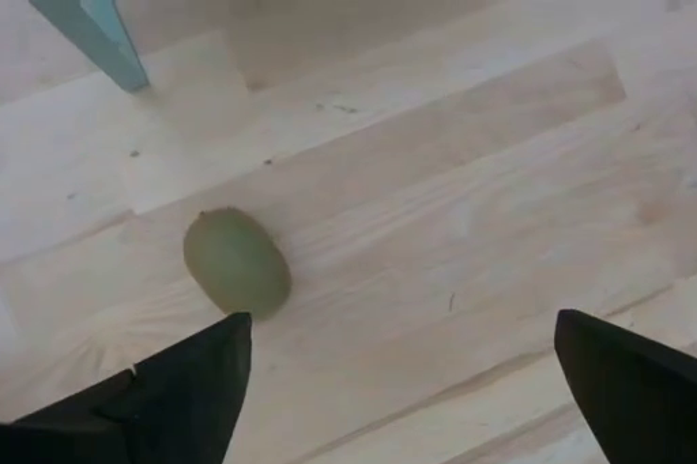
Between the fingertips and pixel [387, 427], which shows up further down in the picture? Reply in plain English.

Pixel [387, 427] is further down in the picture.

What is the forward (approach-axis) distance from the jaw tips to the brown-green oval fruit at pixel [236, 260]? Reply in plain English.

The approach depth from the fingertips to the brown-green oval fruit at pixel [236, 260] is about 131 mm.

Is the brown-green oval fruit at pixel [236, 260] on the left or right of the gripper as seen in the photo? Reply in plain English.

To grasp the brown-green oval fruit at pixel [236, 260], the jaws have to slide left.

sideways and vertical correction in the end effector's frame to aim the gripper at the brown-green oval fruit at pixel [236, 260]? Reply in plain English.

To line the gripper up with the brown-green oval fruit at pixel [236, 260] in its own frame, it should move 80 mm to the left and 34 mm down.

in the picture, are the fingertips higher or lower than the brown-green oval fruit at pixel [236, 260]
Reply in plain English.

In the picture, the fingertips appear lower than the brown-green oval fruit at pixel [236, 260].

